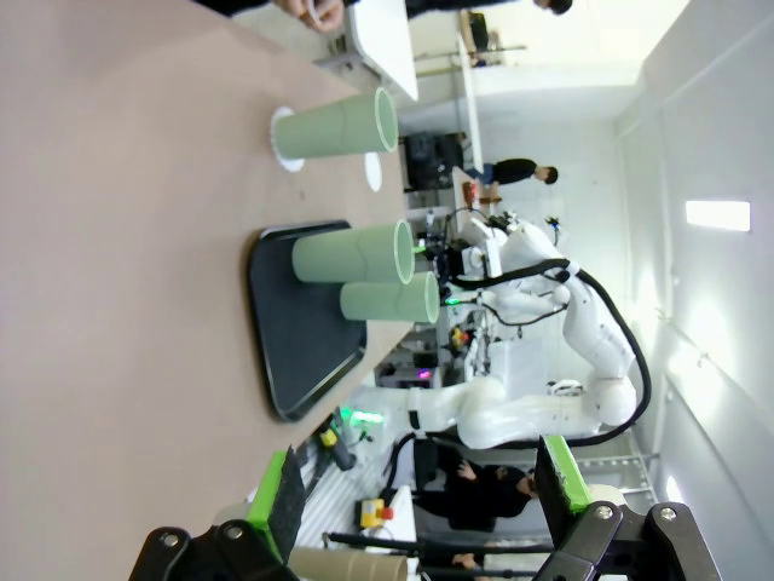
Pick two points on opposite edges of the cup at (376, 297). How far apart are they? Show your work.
True size ≈ 17.1 cm
Endpoints: (340, 297), (439, 297)
Size in the image = 439 − 340 = 99 px
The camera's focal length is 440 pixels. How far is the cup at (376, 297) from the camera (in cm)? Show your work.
Depth = focal length × true size ÷ size in the image = 440 × 17.1 ÷ 99 = 76.0 cm
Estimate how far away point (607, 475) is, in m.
4.054
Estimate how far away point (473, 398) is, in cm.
103.6
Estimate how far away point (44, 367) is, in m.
0.259
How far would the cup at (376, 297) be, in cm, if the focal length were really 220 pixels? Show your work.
Depth = focal length × true size ÷ size in the image = 220 × 17.1 ÷ 99 = 38.0 cm
